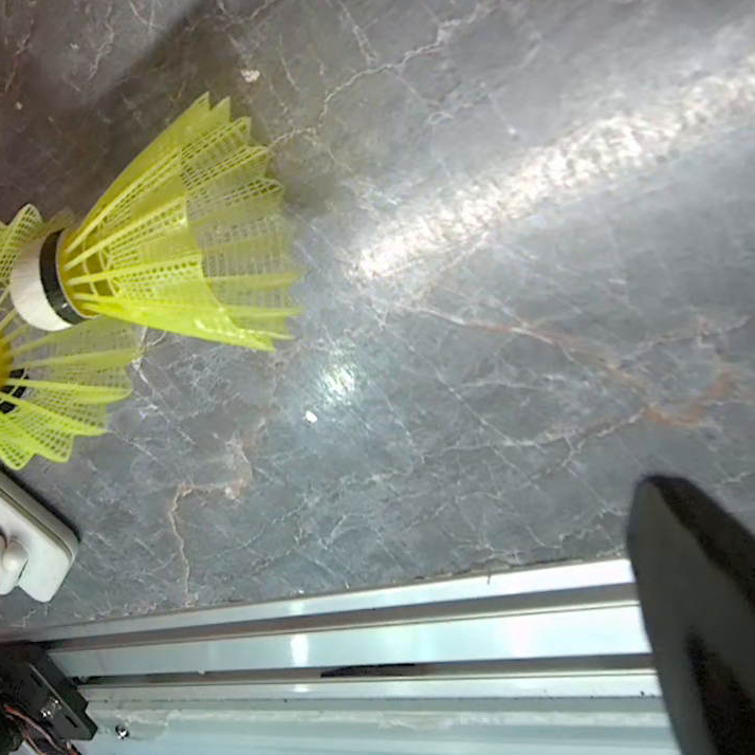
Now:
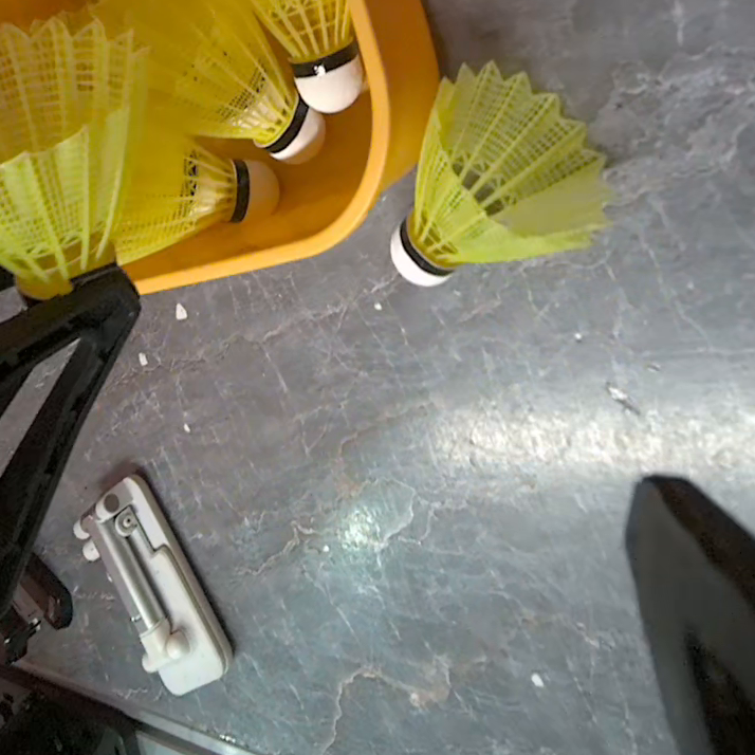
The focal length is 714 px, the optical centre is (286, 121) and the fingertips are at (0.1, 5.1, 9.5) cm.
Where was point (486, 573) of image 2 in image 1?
[229, 336]
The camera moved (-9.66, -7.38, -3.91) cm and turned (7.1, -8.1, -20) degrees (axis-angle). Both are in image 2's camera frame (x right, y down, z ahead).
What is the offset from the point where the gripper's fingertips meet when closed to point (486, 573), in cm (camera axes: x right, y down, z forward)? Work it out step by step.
In image 1: (229, 336)
Lens distortion: small
With the camera's turn undone = (229, 336) rotated by (-7.1, 8.1, 20) degrees = (240, 416)
Shift in x = 240 - 486 = -246 px
Pixels from centre = 240 - 286 = -46 px
Depth = (focal length * move right - pixels from centre * move ahead) / shift = (714 * (-9.66) - (-46) * (-3.91)) / (-246) = (-6897.24 - 179.86) / (-246) = -7077.1 / (-246) = 28.8 cm
Right of the camera: about 8.1 cm
Down from the camera: about 17.1 cm
From the fingertips = (right, down, depth) - fingertips = (8.1, 17.1, 28.8) - (0.1, 5.1, 9.5) = (8.0, 12.0, 19.3) cm
Would the fingertips close on that exact spot? no
